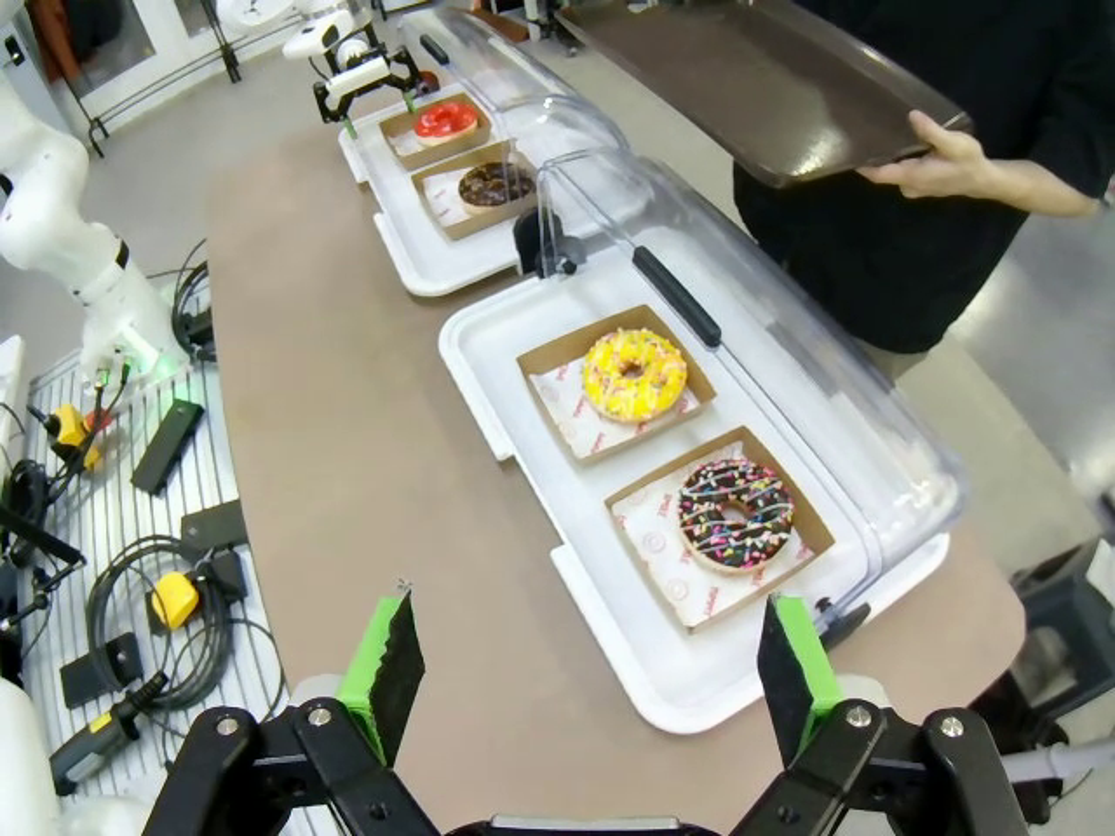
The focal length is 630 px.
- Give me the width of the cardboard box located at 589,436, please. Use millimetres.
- 143 millimetres
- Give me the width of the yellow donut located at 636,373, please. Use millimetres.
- 92 millimetres
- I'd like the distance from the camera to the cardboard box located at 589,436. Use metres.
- 0.566 metres
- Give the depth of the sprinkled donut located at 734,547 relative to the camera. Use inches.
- 18.3 inches
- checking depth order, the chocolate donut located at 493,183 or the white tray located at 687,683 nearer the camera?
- the white tray
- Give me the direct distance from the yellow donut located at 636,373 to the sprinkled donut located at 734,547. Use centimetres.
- 18.6 centimetres
